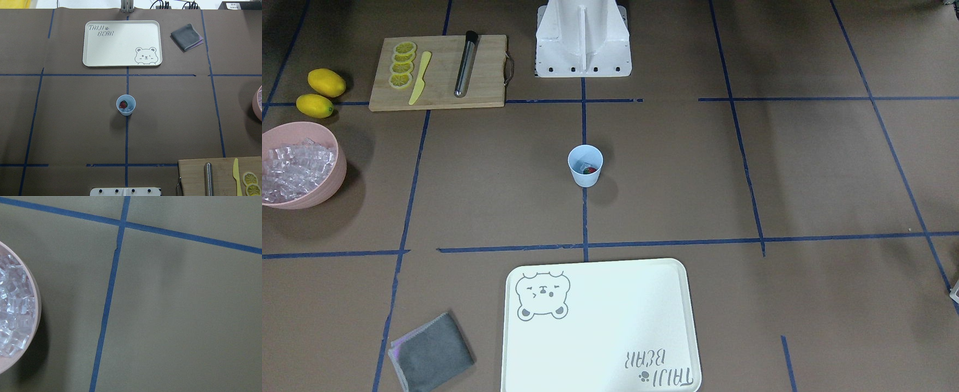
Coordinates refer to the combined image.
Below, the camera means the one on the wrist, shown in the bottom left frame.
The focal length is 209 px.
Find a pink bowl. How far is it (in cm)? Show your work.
Position in the image: (31, 335)
Edges: (7, 246), (7, 369)
Span in the image = 369 - 246 = 123 px
True span ≈ 15.7 cm
Depth = focal length * true span / span in the image = 209 * 15.7 / 123 = 26.7 cm
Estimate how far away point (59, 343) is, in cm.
37.0
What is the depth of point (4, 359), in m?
0.303
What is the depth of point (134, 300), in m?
0.371
